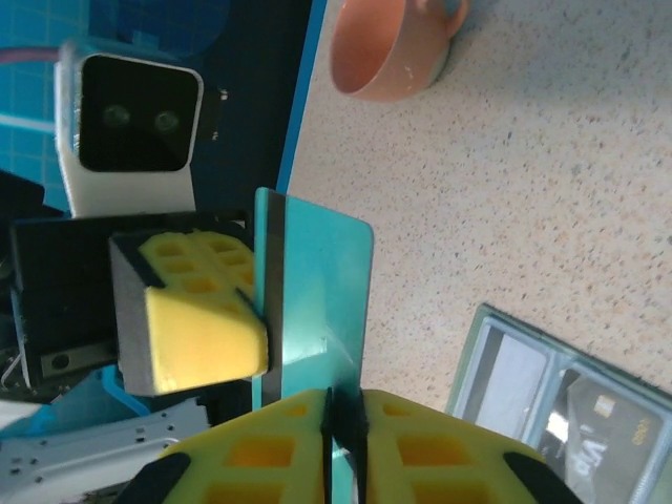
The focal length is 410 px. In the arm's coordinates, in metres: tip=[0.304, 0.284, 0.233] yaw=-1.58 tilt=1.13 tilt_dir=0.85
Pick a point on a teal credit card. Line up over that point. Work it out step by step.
Teal credit card: pixel (313, 251)
Where the gripper would land: (343, 408)
Gap right in the image: about 0.005 m (as if seen from straight overhead; perspective puts the point's pixel left of the landing spot)
Gap up in the image: about 0.035 m
Image right, in the arm's axes = (cos(yaw), sin(yaw)) = (cos(-1.58), sin(-1.58)) = (-0.009, -1.000)
Image up, in the arm's axes = (-sin(yaw), cos(yaw)) = (1.000, -0.009)
Move = gap right * image right + gap up * image up = 0.005 * (-0.009, -1.000) + 0.035 * (1.000, -0.009) = (0.035, -0.005) m
Target = tip + move = (0.304, 0.284) + (0.035, -0.005) = (0.339, 0.279) m
Length of the move = sqrt(0.035^2 + (-0.005)^2) = 0.035 m
Lined up already (within 0.02 m)? 0.035 >= 0.02, so no
